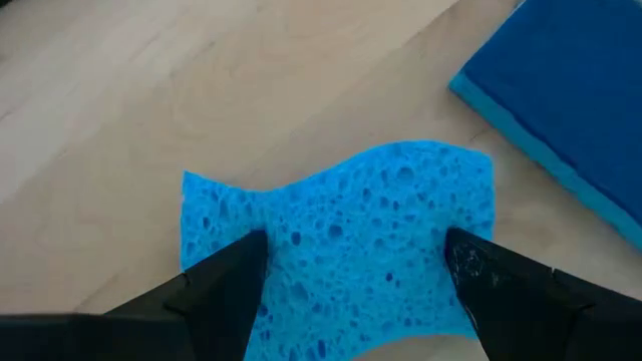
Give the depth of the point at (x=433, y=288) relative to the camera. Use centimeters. Somewhere near 11.0 cm.
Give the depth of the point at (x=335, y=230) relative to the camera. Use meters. It's roughly 0.110 m from the lens.
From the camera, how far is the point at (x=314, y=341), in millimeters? Estimated at 110 mm.
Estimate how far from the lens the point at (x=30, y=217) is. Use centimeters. Close to 12.1 cm.
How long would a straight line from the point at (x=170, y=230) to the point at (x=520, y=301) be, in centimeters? Best guess: 11.2 cm.
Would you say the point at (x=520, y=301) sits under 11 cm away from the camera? Yes.
